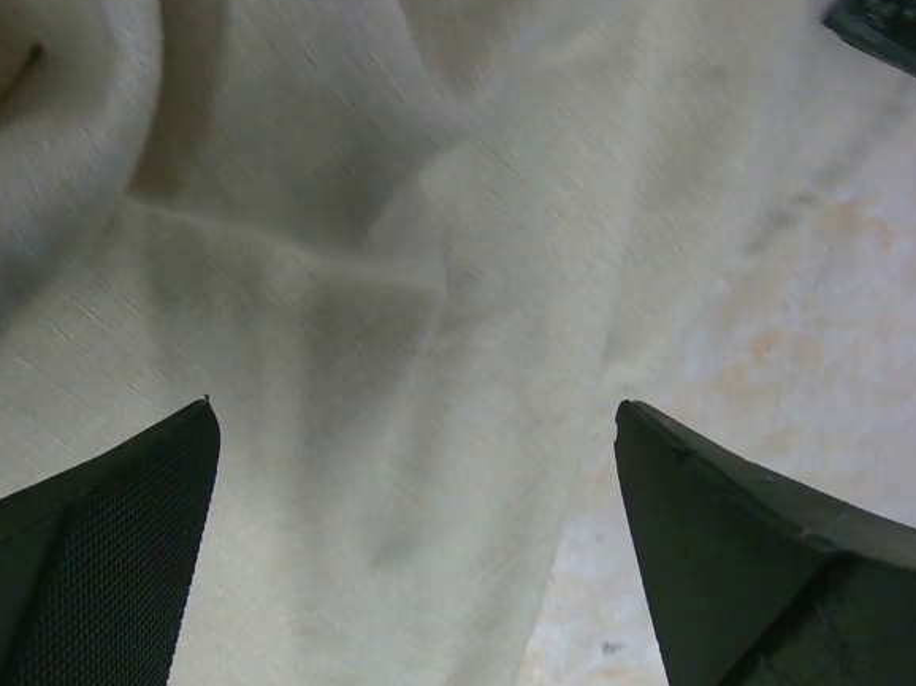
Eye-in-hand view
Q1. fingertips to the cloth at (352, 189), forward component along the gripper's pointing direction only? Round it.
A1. 0.05 metres

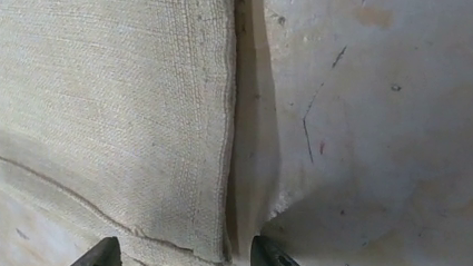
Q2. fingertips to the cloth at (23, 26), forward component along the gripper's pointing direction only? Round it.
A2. 0.07 metres

